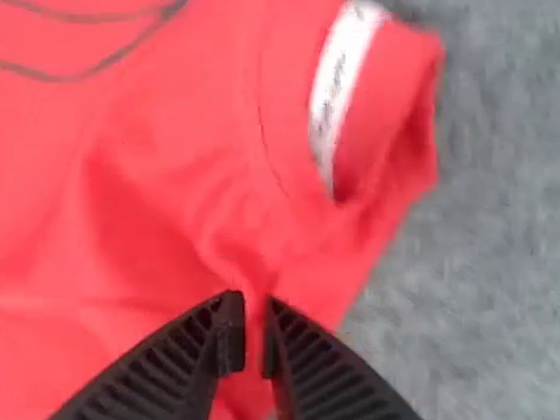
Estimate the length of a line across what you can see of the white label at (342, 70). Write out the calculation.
Physical size ~ 4.7 cm
Opposite edges: (315, 162), (363, 0)
Size in pixels = sqrt((363 - 315)**2 + (162 - 0)**2) = 169 px
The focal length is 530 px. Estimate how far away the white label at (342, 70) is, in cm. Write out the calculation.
Distance = focal length * physical size / size in pixels = 530 * 4.7 / 169 = 14.7 cm
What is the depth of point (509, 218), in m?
0.20
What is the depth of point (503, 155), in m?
0.19
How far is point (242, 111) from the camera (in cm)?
16.1
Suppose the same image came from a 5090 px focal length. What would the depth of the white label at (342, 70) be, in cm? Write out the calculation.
Distance = focal length * physical size / size in pixels = 5090 * 4.7 / 169 = 141.6 cm
